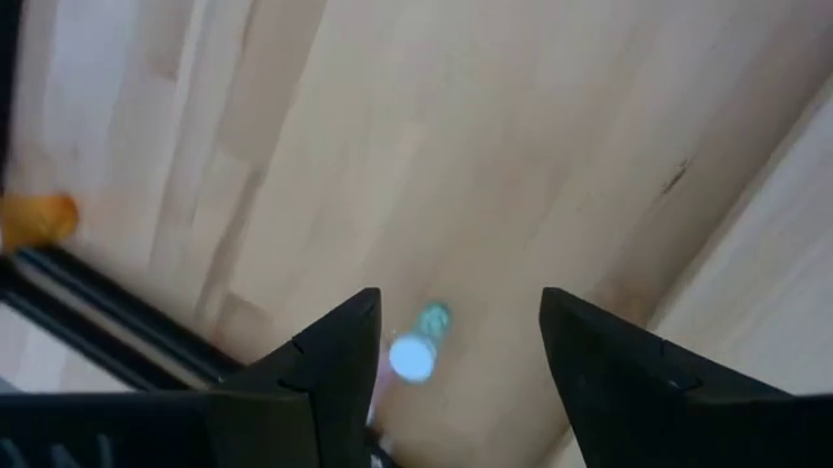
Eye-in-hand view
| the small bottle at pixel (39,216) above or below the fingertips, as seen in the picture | above |
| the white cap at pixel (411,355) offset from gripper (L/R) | left: 1.5 cm |
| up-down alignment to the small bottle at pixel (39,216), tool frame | down: 4.7 cm |
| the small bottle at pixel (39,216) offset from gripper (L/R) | left: 32.9 cm |
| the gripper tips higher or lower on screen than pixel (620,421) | higher |
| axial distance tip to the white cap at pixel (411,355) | 10.9 cm |
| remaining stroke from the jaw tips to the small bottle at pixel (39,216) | 23.6 cm |
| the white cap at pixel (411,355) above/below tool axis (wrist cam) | down: 9.1 cm |
